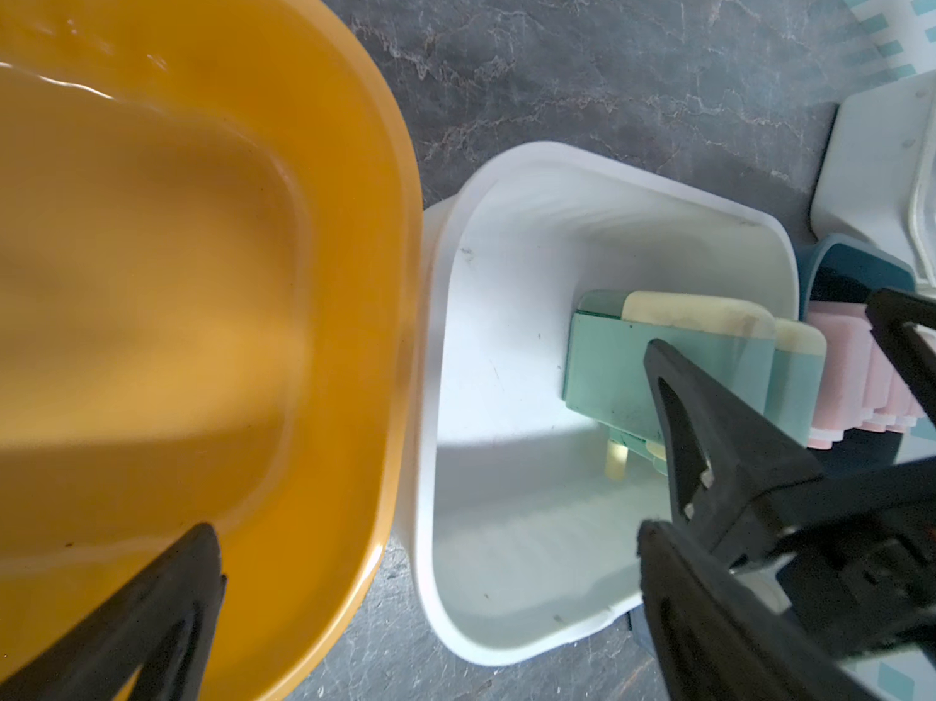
Distance from the fingertips to the white bin near <513, 523>: 13.1 centimeters.
The in-plane displacement between the gripper axis and the yellow bin near <118, 206> amounts to 9.3 centimeters to the left and 5.7 centimeters up.
Ignoring sideways offset, the yellow bin near <118, 206> is ahead of the fingertips along the approach axis by 6.6 centimeters.
